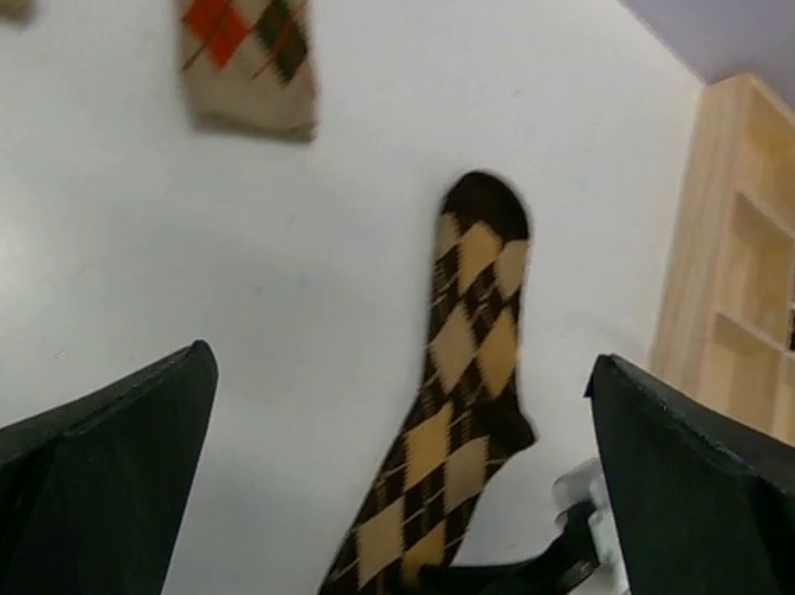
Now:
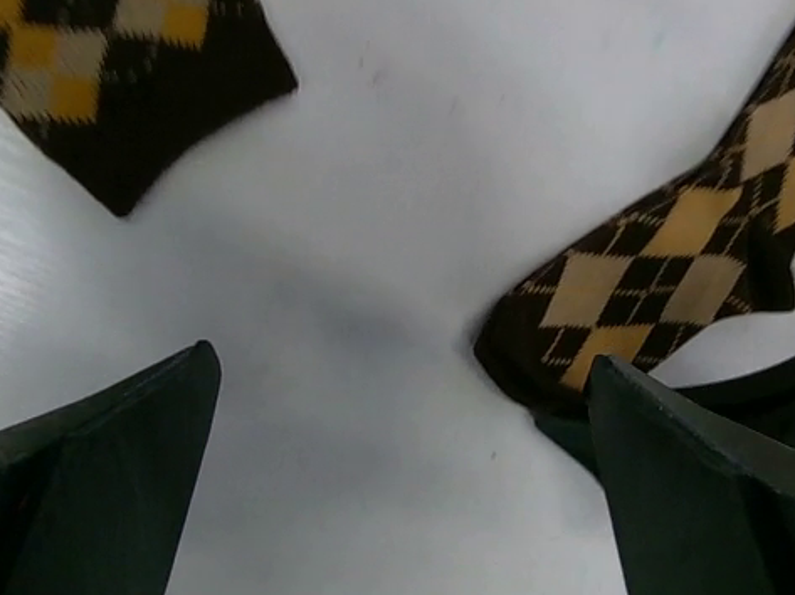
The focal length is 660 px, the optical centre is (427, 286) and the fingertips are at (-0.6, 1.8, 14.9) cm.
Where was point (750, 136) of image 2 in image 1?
[439, 363]
